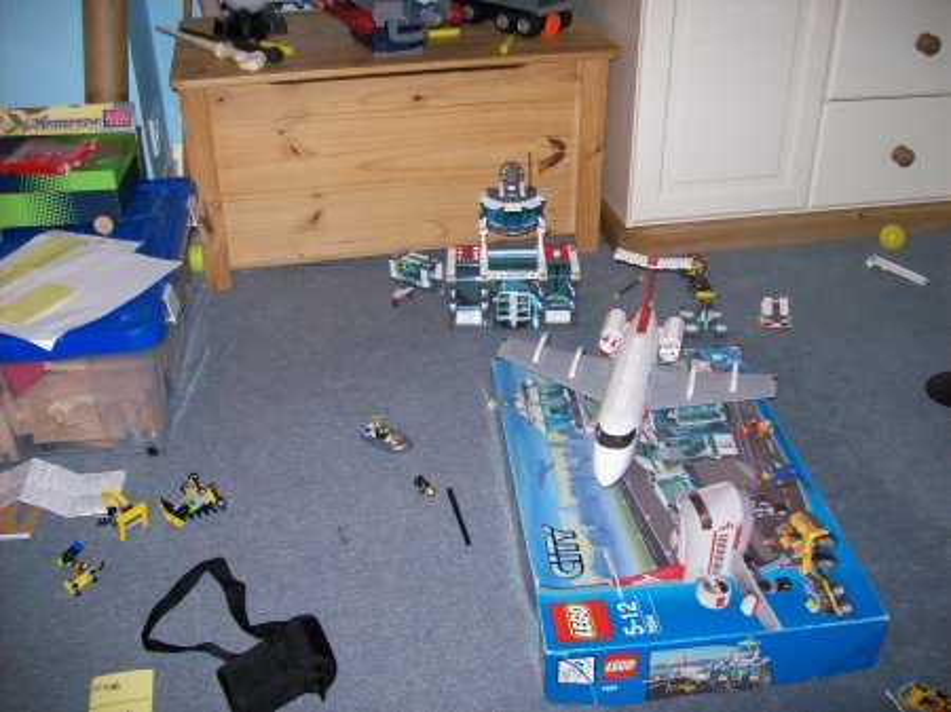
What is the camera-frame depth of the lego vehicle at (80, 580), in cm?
138.6
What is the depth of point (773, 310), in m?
1.881
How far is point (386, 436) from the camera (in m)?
1.608
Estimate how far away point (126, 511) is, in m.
1.455
